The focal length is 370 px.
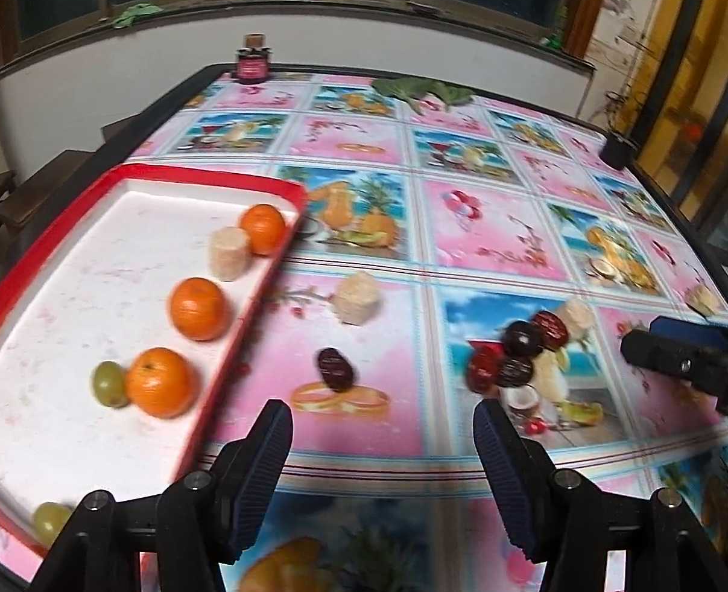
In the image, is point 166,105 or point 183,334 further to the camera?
point 166,105

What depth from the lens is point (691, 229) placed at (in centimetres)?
42.6

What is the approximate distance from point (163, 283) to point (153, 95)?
1429 millimetres

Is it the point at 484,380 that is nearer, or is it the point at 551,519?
the point at 551,519

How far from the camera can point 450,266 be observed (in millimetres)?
283

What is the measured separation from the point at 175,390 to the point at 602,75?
1.758 m

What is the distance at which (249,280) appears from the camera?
0.245m

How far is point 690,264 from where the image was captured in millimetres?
365

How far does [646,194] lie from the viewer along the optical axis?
493 mm

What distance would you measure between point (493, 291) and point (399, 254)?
0.078 metres

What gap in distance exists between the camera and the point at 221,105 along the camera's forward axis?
472mm

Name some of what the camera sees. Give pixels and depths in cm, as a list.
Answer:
- dark jar (254, 64): 52.3 cm
- pale fruit chunk (229, 254): 22.7 cm
- single dark date (336, 369): 19.5 cm
- red-rimmed white tray (208, 175): 28.9 cm

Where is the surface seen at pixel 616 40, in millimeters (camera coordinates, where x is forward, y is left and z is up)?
(990, -1021, 1080)

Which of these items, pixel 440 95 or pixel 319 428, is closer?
pixel 319 428

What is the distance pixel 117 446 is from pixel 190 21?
57.55 inches

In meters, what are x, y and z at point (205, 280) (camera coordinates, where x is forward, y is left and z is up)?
(0.202, 0.092, 0.009)

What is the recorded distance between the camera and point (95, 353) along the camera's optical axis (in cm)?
18.9

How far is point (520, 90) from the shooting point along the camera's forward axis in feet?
4.028
